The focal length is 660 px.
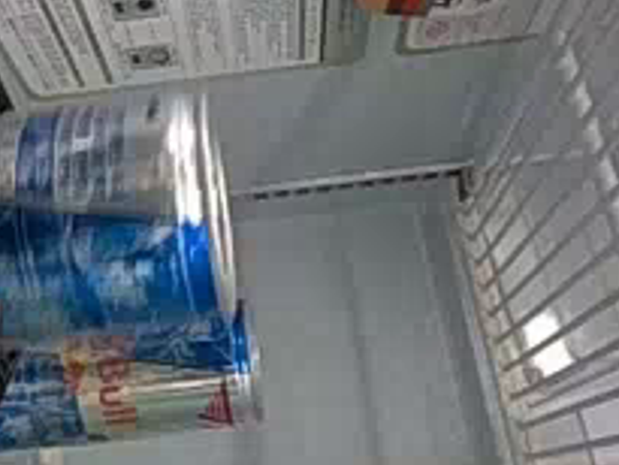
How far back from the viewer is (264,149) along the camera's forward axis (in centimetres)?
38.8

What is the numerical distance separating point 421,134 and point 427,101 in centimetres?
3.4

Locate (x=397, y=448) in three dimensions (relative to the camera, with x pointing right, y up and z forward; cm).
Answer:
(5.2, -13.3, 41.2)

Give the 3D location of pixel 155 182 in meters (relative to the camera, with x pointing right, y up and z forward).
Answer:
(-0.030, 0.010, 0.126)

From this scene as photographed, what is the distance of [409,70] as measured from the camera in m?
0.337

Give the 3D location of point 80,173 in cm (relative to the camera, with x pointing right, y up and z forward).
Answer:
(-4.6, 1.2, 12.6)

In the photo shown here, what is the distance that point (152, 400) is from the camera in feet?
0.807

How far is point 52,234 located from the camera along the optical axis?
0.124 meters

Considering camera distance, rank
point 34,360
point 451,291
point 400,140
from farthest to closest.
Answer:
point 451,291
point 400,140
point 34,360

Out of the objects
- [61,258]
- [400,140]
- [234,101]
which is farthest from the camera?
[400,140]

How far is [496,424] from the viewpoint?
1.361ft

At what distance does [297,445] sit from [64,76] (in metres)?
0.259

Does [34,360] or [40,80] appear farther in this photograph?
[40,80]

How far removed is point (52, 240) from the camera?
124 mm

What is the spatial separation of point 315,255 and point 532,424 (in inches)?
6.71

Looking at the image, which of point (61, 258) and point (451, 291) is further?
point (451, 291)

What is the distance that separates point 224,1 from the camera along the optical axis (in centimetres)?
27.2

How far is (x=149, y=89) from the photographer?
1.045 ft

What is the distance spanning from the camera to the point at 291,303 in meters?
0.444

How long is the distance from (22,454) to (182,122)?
0.329 metres

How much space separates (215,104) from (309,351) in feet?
0.591

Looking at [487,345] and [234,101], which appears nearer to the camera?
[234,101]

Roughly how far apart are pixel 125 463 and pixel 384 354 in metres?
0.180
